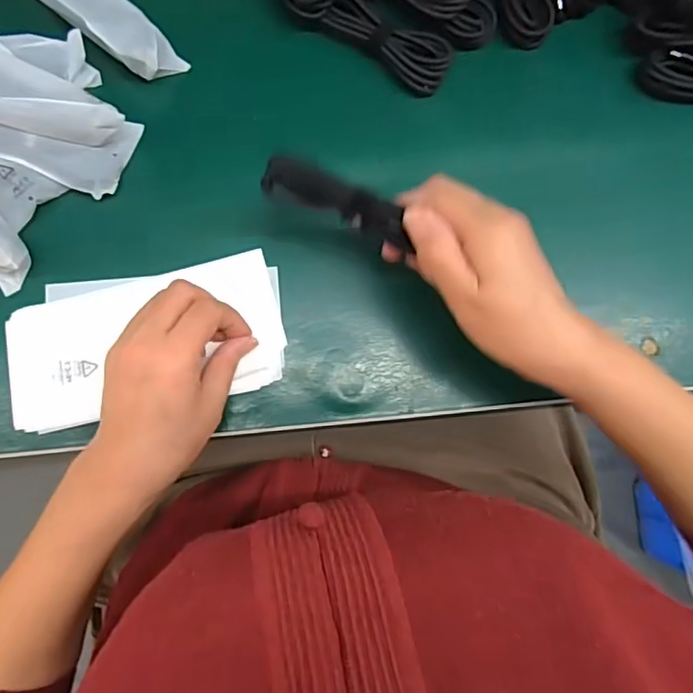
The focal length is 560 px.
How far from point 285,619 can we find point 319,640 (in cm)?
1.4

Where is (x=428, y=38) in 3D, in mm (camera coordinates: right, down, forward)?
(56, -216, 388)

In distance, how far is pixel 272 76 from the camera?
405 millimetres

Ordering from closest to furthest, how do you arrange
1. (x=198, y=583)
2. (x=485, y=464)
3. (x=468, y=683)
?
(x=468, y=683) → (x=198, y=583) → (x=485, y=464)

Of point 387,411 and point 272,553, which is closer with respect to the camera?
point 272,553

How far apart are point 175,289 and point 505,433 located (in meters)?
0.296

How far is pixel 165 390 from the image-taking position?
29.4 cm

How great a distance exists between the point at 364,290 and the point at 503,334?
0.110 meters

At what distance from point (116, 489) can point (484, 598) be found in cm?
17.8

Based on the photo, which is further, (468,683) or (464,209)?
(464,209)

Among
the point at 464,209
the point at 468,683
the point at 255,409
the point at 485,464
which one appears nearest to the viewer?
the point at 468,683

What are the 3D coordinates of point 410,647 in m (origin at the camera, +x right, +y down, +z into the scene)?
(0.020, 0.105, 0.219)

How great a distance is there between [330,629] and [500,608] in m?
0.062

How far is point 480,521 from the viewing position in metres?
0.257

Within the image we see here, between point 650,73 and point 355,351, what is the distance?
0.286 meters

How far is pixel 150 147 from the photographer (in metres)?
0.393

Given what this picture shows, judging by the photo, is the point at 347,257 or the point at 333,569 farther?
the point at 347,257

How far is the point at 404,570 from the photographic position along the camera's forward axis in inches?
9.51

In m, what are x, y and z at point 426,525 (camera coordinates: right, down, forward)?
(0.031, 0.075, 0.260)

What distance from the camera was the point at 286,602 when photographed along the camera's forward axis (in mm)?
225

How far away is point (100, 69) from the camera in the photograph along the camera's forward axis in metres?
0.369

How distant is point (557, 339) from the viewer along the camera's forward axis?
1.006 ft

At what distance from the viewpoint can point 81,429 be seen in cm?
36.0
